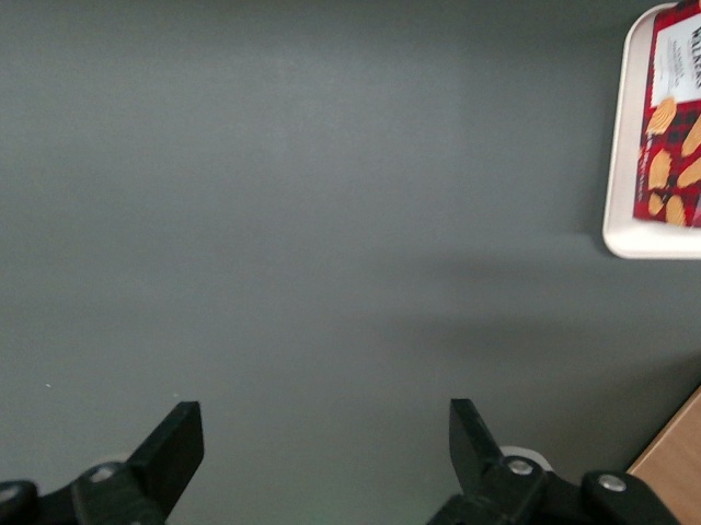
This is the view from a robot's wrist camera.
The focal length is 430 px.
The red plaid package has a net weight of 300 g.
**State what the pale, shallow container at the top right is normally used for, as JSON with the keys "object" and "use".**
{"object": "tray", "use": "holding or carrying items"}

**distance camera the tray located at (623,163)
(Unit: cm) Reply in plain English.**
By my estimate, the tray located at (623,163) is 47.8 centimetres from the camera.

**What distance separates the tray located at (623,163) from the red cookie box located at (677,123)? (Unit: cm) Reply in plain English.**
The actual distance between the tray located at (623,163) and the red cookie box located at (677,123) is close to 6.3 centimetres.

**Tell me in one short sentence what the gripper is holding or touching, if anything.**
The gripper isn't holding or touching anything.

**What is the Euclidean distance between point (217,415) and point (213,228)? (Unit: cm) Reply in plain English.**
A string stretched from point (217,415) to point (213,228) would measure 28.1 centimetres.

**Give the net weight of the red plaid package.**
300 g

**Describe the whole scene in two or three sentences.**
A plain grey surface fills most of the view, with a white tray holding a red plaid package at the top right. Two black gripper fingers reach in from the bottom edge. Part of a brown, wood-coloured object shows in the bottom right corner.

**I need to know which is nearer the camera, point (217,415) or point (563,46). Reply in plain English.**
Between point (563,46) and point (217,415), the nearer to the camera turns out to be point (563,46).

